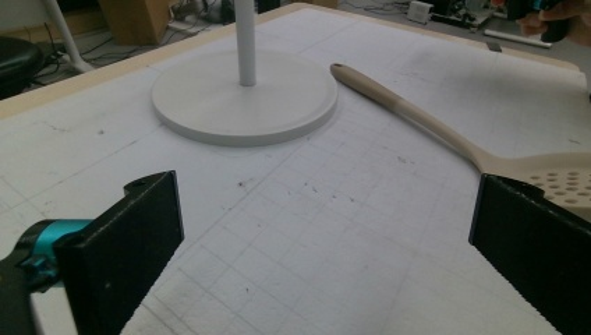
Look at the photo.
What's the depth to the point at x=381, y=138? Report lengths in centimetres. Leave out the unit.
30.3
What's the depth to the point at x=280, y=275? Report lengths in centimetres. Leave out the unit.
18.2
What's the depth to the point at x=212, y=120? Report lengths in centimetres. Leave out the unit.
28.9
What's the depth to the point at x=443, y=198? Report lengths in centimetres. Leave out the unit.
24.1
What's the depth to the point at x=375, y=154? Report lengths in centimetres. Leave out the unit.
28.2
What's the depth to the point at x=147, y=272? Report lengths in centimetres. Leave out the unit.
7.5
